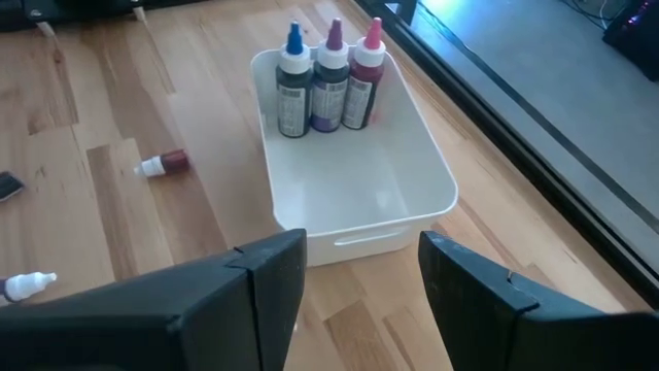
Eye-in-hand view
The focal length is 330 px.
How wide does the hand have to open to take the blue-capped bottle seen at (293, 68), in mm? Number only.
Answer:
33
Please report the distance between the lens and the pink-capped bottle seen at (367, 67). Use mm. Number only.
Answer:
312
